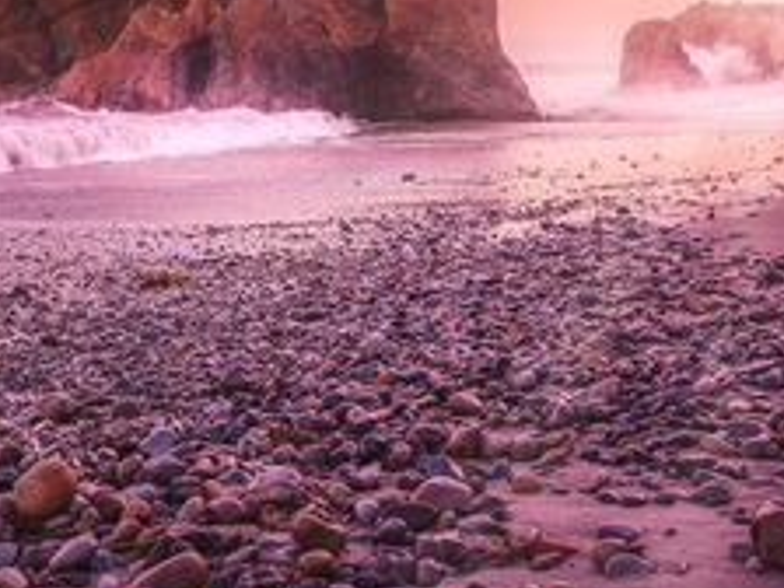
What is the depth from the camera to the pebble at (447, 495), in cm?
455.5
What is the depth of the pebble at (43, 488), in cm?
474.2
